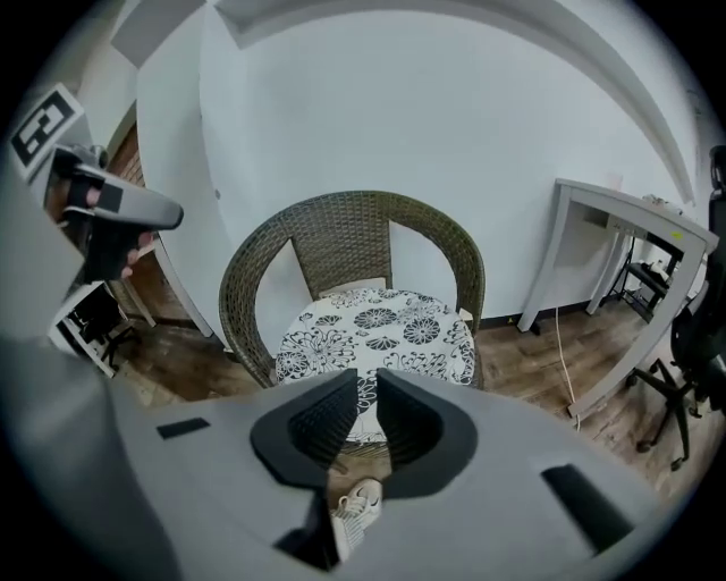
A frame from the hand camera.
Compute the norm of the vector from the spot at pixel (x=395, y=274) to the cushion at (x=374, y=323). approx. 247mm
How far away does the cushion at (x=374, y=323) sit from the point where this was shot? approx. 407mm
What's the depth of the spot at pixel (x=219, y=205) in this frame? approx. 363mm
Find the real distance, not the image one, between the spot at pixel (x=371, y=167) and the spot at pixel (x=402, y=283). approx. 401mm
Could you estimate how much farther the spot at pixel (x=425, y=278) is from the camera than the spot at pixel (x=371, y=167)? approx. 159mm
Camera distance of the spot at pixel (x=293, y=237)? approx. 423mm
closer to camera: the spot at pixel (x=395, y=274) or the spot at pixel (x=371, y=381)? the spot at pixel (x=371, y=381)
